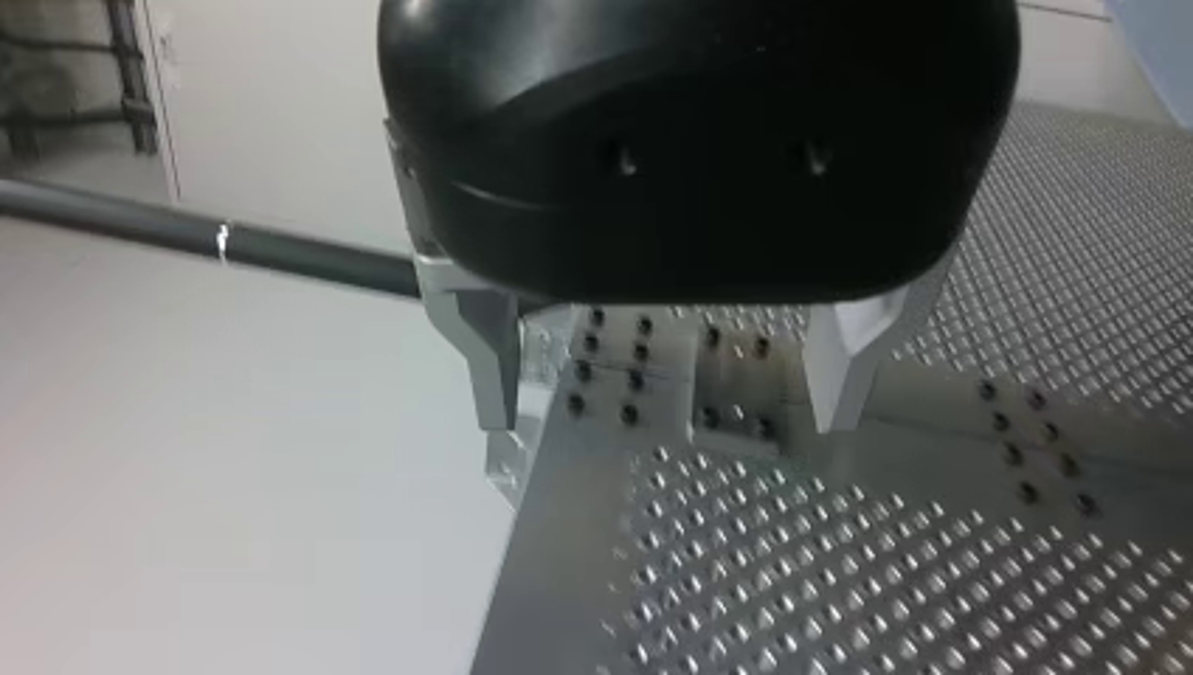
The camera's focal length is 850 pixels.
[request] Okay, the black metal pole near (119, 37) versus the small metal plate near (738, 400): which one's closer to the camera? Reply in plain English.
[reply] Measured from the camera, the closer of the black metal pole near (119, 37) and the small metal plate near (738, 400) is the small metal plate.
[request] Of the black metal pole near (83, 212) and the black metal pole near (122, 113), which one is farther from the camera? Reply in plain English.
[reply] When the black metal pole near (122, 113) and the black metal pole near (83, 212) are compared by camera distance, the farther is the black metal pole near (122, 113).
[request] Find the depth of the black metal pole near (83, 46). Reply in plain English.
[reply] Seen from the camera, the black metal pole near (83, 46) lies at a depth of 1898 millimeters.
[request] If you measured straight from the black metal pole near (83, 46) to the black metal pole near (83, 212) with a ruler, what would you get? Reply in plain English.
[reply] The vector from the black metal pole near (83, 46) to the black metal pole near (83, 212) has a length of 1631 millimeters.
